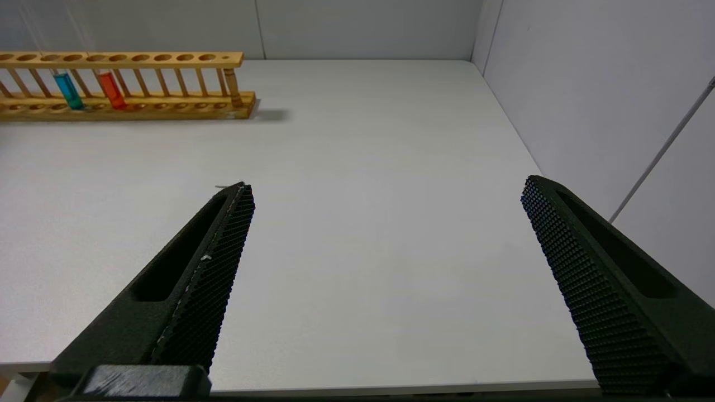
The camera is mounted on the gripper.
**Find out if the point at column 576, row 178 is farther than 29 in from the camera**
no

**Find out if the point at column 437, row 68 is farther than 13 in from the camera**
yes

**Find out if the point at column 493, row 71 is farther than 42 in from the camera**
no

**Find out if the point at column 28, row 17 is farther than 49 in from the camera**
no

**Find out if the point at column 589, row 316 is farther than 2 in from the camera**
yes

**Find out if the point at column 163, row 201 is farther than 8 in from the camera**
yes

